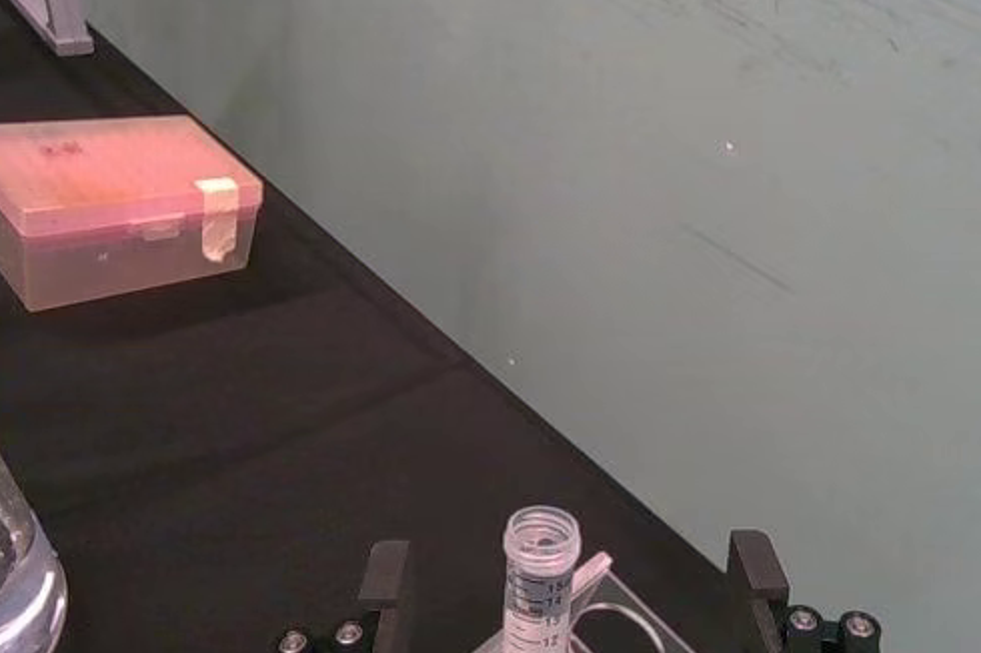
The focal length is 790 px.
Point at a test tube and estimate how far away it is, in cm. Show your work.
Pixel: (541, 609)
Edge pixels: (503, 617), (569, 619)
Size in pixels = sqrt((569 - 503)^2 + (619 - 617)^2) = 66 px
Physical size: about 1.6 cm
Depth = focal length * physical size / size in pixels = 790 * 1.6 / 66 = 19.2 cm
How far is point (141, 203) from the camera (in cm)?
37.0
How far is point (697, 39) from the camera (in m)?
0.70
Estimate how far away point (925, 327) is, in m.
0.63
